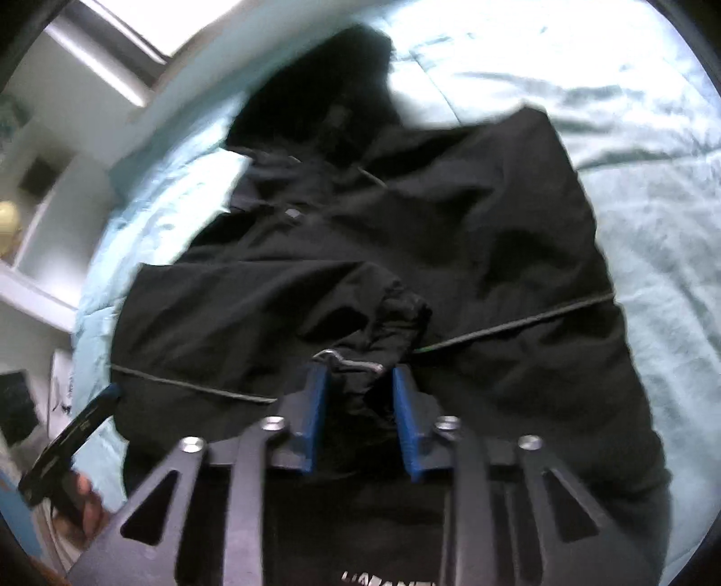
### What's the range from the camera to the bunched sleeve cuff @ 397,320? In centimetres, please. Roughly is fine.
approximately 13 centimetres

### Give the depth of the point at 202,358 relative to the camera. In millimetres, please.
approximately 168 millimetres

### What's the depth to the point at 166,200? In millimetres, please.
approximately 465 millimetres

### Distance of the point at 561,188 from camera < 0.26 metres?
yes

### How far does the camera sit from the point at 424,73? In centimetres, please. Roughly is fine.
approximately 28 centimetres

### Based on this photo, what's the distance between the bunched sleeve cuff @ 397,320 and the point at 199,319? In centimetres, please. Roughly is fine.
approximately 15 centimetres

